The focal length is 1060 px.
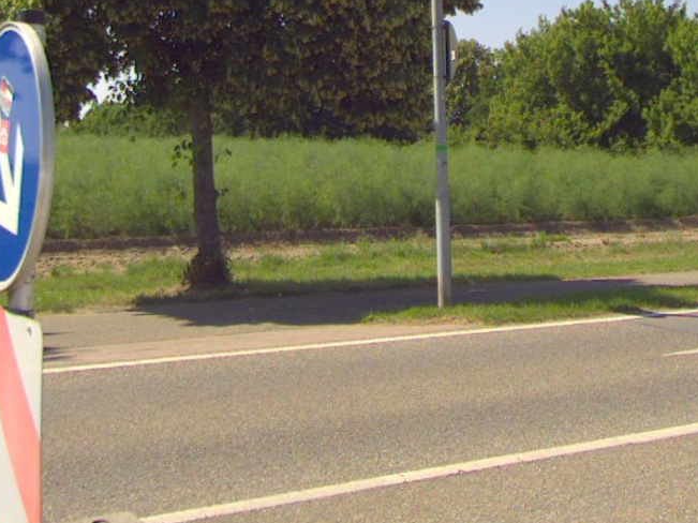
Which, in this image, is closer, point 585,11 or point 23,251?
point 23,251

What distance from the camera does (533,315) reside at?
941 cm

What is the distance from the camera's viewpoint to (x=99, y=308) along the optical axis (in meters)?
12.0

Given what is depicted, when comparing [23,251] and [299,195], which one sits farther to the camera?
[299,195]

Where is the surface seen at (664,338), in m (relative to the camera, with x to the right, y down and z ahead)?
(2.47, 0.56, 8.57)

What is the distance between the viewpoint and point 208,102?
565 inches

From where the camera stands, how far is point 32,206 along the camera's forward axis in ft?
7.36

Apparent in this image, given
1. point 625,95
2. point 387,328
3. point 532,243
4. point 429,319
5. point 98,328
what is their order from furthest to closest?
point 625,95 > point 532,243 > point 98,328 > point 429,319 > point 387,328

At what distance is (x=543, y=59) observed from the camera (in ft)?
243

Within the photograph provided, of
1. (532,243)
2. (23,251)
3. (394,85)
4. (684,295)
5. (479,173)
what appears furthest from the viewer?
(479,173)

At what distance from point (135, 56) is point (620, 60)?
65.2 meters

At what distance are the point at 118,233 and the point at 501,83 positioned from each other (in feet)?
208

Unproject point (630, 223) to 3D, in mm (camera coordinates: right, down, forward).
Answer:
(6577, -898, 25153)

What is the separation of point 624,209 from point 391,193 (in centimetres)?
851

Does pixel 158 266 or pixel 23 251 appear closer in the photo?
pixel 23 251

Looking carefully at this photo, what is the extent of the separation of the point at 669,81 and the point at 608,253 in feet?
186

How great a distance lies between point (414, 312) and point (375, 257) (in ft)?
29.5

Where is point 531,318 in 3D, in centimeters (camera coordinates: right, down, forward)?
(156, 46, 927)

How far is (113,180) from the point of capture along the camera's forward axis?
21611mm

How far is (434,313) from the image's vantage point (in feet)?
32.0

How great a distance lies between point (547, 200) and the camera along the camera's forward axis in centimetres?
2474

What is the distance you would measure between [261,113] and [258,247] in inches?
197

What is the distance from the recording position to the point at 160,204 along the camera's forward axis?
20.0m
